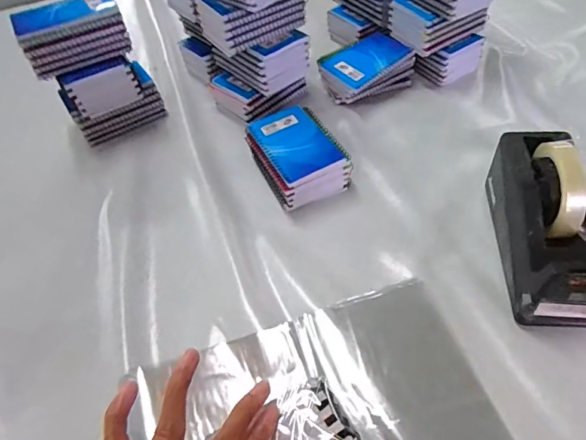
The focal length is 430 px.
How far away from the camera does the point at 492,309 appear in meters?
0.443

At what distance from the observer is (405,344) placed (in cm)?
43.0

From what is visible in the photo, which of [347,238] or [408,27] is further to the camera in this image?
[408,27]

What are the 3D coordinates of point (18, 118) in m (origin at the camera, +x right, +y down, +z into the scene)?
(-0.763, -0.282, 1.260)

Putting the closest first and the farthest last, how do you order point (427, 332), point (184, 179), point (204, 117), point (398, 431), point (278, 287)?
point (398, 431)
point (427, 332)
point (278, 287)
point (184, 179)
point (204, 117)

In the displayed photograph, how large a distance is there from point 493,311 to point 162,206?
1.404ft

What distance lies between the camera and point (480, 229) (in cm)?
50.7

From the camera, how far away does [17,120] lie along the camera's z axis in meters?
1.259

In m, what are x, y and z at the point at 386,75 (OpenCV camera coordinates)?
(0.146, -0.225, 0.664)

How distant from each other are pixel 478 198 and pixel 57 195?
2.240 ft

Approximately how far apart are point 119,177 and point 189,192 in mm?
115

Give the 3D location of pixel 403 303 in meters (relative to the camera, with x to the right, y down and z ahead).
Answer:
(0.119, 0.089, 0.455)

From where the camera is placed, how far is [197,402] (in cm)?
42.2

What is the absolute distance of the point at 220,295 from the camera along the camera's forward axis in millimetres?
498

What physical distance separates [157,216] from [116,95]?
208mm

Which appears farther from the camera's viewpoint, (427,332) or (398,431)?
(427,332)

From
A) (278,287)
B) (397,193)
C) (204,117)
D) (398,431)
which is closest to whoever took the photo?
(398,431)

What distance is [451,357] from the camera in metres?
0.418

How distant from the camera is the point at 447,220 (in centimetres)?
52.1

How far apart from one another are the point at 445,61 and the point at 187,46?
448mm

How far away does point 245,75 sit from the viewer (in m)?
0.643

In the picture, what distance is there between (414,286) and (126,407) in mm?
318
